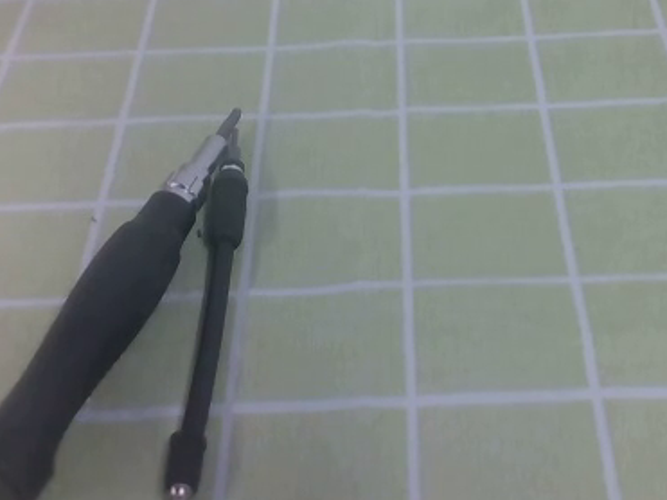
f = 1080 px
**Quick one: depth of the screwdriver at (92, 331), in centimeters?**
29.5 centimeters

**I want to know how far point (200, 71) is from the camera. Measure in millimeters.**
399 millimeters

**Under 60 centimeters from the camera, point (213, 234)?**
yes

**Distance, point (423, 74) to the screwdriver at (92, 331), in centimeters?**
15.9 centimeters

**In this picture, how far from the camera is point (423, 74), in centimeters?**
38.8 centimeters

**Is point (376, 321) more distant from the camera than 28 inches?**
no

